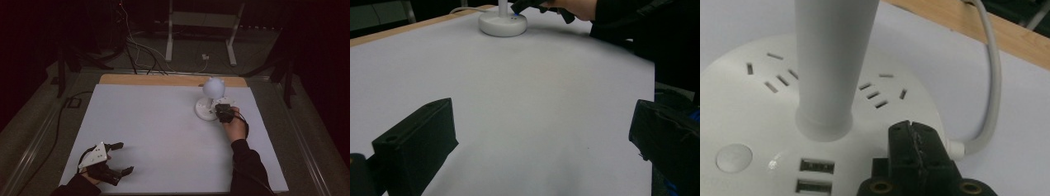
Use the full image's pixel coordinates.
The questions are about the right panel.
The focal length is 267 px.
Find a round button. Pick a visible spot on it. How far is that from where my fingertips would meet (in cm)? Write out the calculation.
Where the fingertips would meet: pixel (904, 147), depth ≈ 11.2 cm
Round button: pixel (734, 157), depth ≈ 9.9 cm
Forward = object depth - fingertip depth = 9.9 - 11.2 = -1.3 cm
Right of the fingertips ≈ -6.4 cm
Down from the fingertips ≈ 0.3 cm
Straight-line distance = √(forward² + right² + down²) = √((-1.3)² + (-6.4)² + 0.3²) = 6.5 cm
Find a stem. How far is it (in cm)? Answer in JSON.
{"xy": [832, 53], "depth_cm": 7.7}
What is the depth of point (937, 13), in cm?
28.5
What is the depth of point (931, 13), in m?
0.282
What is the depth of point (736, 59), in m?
0.122
